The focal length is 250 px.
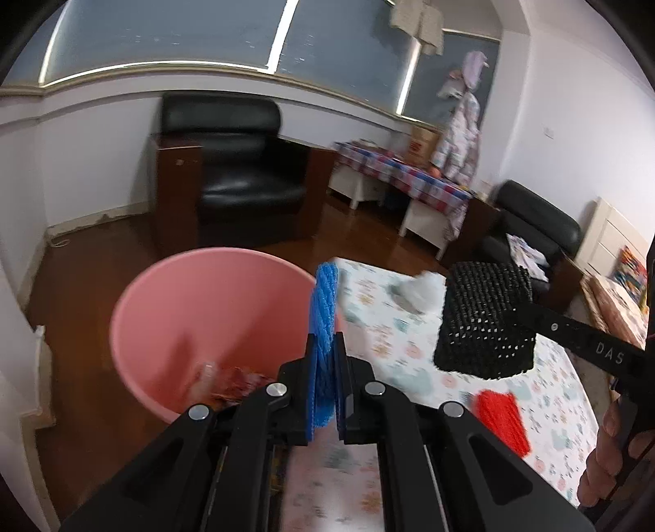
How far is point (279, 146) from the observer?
1288 millimetres

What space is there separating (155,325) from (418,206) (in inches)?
71.64

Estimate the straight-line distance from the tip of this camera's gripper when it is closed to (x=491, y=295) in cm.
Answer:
13.0

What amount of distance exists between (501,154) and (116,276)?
2696 millimetres

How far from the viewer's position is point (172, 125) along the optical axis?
38.84 inches

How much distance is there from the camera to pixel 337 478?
0.468 feet

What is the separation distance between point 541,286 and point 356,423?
5.223ft

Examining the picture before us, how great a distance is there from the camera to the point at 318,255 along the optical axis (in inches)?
54.59

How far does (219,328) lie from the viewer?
33.6 centimetres

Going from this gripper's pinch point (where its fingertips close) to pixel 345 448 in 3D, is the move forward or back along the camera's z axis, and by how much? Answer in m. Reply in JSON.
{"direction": "forward", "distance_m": 0.035}

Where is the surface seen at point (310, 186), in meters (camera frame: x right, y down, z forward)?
(-0.080, -0.472, 1.240)

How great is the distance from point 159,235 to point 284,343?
0.86 m

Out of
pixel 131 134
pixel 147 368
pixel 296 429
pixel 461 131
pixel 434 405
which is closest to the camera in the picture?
pixel 296 429

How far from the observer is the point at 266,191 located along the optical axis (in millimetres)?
1099

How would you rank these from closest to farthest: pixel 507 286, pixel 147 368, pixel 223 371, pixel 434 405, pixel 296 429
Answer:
1. pixel 296 429
2. pixel 507 286
3. pixel 147 368
4. pixel 434 405
5. pixel 223 371

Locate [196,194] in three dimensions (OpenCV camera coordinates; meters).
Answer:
(-0.515, -0.331, 0.872)

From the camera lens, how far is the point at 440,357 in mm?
163

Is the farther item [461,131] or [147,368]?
[461,131]

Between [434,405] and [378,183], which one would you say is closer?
[434,405]

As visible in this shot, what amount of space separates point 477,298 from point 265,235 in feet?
3.89

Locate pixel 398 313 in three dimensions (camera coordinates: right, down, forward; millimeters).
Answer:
(98, 48, 331)

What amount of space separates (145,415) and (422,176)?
6.389 ft

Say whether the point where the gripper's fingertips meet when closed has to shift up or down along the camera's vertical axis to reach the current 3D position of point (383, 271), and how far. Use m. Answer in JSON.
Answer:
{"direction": "up", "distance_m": 0.045}

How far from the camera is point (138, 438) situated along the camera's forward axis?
428mm

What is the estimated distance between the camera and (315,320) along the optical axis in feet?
0.40

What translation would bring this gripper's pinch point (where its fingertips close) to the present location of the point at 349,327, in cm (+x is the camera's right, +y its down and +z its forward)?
(2.6, 2.1, 14.8)

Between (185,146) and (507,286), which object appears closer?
(507,286)
